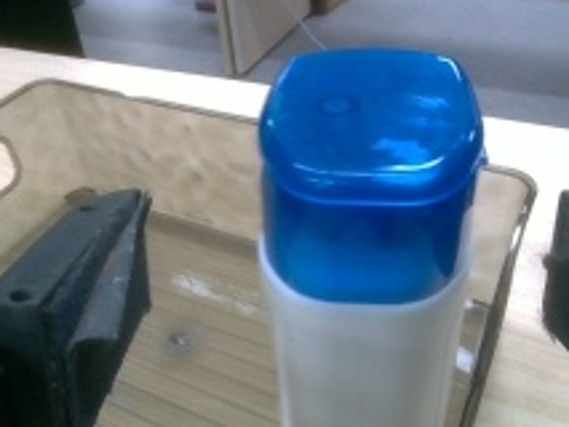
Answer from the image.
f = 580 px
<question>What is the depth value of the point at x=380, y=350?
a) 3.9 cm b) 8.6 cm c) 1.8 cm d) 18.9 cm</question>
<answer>b</answer>
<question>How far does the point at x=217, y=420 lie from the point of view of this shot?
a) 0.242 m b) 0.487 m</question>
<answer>a</answer>
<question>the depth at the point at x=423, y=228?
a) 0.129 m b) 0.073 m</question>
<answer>b</answer>
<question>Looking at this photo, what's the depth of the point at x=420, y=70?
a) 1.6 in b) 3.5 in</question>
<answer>b</answer>
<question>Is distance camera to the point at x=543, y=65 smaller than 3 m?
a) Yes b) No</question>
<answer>a</answer>
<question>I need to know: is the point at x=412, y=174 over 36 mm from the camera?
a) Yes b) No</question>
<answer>a</answer>
